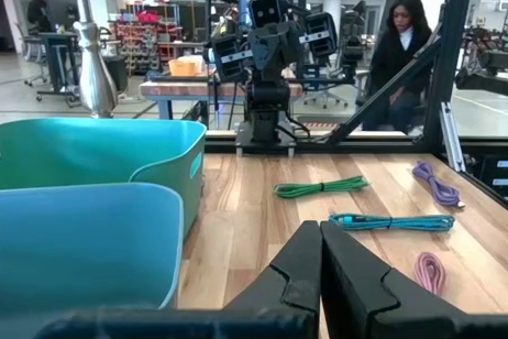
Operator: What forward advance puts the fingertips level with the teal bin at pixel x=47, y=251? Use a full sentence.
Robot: Looking down the gripper's axis, the fingertips are behind the teal bin at pixel x=47, y=251 by 0.160 m.
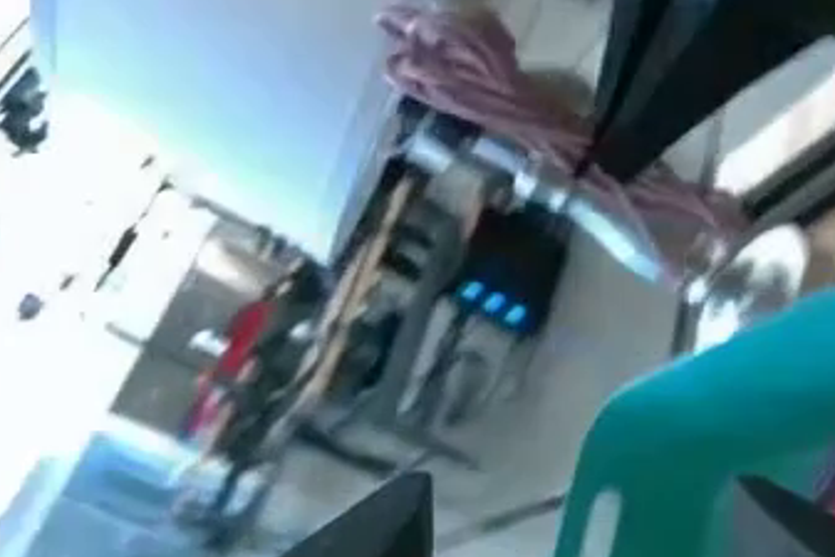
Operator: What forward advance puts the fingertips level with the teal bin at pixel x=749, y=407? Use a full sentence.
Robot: Looking down the gripper's axis, the fingertips are behind the teal bin at pixel x=749, y=407 by 0.399 m.
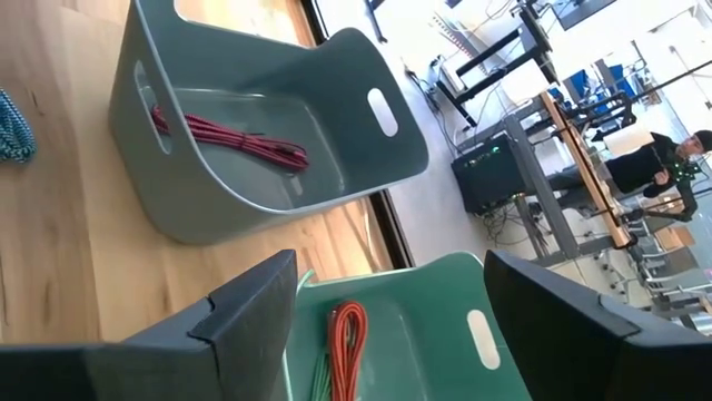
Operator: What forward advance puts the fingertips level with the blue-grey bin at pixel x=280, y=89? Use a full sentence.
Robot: Looking down the gripper's axis, the fingertips are behind the blue-grey bin at pixel x=280, y=89 by 0.348 m.
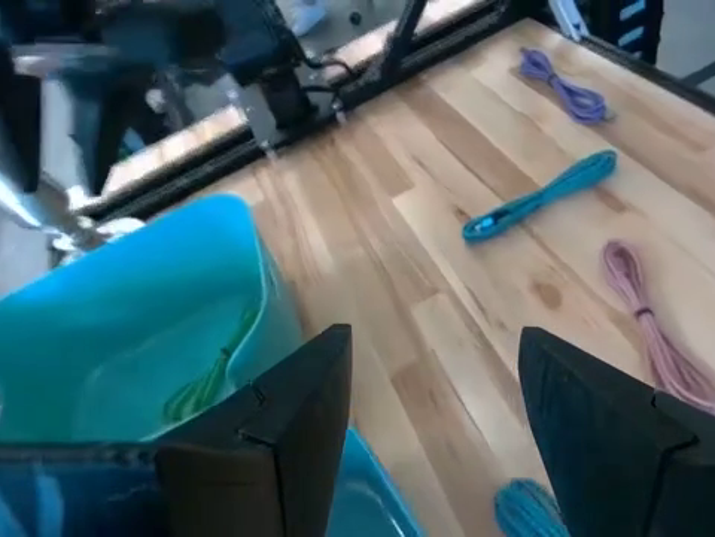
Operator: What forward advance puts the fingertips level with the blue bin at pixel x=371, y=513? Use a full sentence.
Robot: Looking down the gripper's axis, the fingertips are behind the blue bin at pixel x=371, y=513 by 0.167 m.
